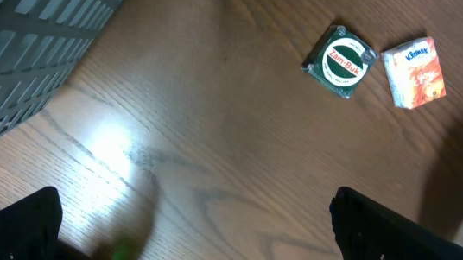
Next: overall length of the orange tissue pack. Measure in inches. It's 3.0 inches long.
